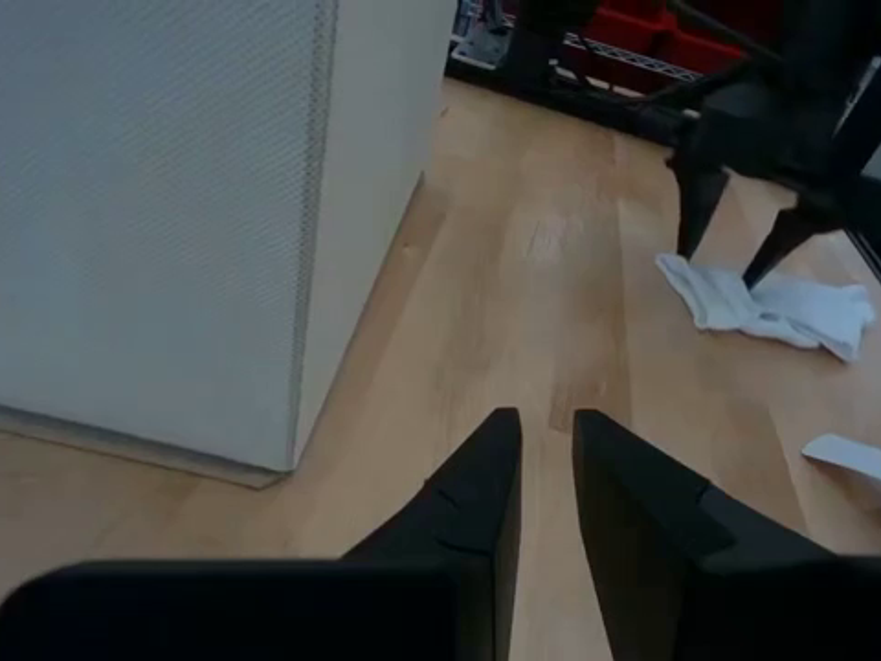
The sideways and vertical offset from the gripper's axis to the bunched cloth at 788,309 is 20 centimeters right and 7 centimeters down.
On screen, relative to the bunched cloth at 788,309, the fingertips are lower.
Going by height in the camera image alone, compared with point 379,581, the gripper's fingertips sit higher.
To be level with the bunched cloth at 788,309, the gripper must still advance 30 centimeters.
